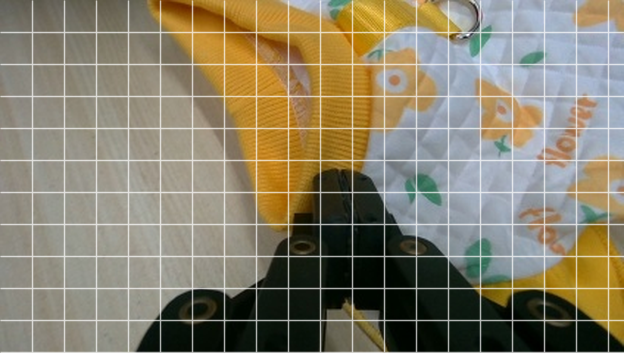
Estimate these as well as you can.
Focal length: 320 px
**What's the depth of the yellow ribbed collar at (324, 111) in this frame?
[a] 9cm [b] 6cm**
a

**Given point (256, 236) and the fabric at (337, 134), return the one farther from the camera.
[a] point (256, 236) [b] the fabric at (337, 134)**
a

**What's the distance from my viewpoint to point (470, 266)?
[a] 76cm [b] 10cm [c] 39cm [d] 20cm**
b

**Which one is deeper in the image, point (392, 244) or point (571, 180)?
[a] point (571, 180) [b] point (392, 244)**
a

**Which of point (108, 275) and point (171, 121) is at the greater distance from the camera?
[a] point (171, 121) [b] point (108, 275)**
a

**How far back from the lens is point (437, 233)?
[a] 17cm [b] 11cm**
b

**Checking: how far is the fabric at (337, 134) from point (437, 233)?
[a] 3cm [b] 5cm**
b

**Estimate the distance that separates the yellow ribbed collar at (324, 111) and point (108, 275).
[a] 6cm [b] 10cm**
b

